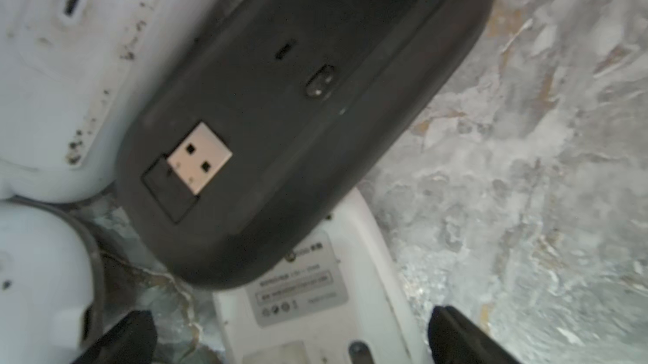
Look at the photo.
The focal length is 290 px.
Give me the range from the camera to the white mouse at (324, 338). (in millimeters) Just the number.
Answer:
80
Give me the range from the camera to the black mouse at (310, 89). (in millimeters) Just the number.
Answer:
71
For alignment with the white mouse at (324, 338), what lateral step should the arm take, in millimeters? Just the number. Use signs: + is right.
Answer:
+9
how far is the black mouse at (310, 89) off the gripper line vertically in the hand cam
(in millimeters) Just the number. Count down as positive.
Answer:
-69
What lateral offset separates the black mouse at (310, 89) from the gripper's fingertips, in millimeters? Just the number. Use signs: + is right.
Answer:
+4
